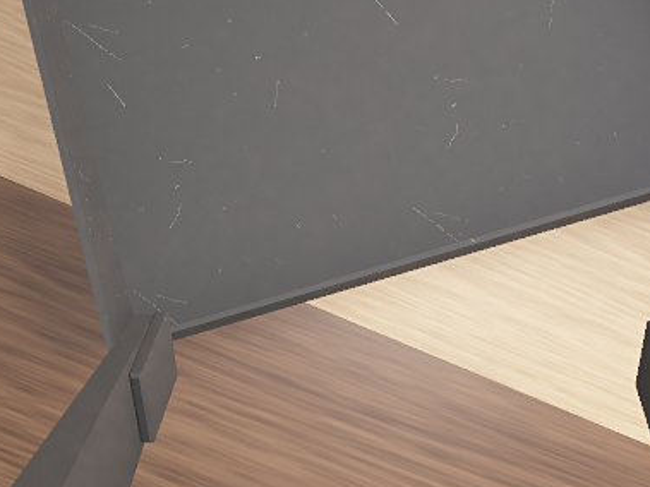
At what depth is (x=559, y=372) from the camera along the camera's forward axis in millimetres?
336

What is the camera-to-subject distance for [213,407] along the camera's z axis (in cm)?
35.4

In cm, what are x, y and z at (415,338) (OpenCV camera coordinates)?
(3.5, 3.6, 34.5)

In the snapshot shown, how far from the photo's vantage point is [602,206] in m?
0.309

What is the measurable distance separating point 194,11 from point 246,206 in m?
0.082

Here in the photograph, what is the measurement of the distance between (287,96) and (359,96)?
0.093 feet

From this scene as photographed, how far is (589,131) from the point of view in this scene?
0.341 m

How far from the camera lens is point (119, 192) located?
365mm

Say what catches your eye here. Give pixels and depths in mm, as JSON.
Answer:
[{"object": "tray", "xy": [391, 95], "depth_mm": 354}]

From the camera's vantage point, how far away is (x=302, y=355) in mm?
351

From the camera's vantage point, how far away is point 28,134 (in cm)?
37.6

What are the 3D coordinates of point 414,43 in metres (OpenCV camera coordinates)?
(0.035, -0.078, 0.355)

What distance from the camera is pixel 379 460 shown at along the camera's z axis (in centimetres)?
34.3
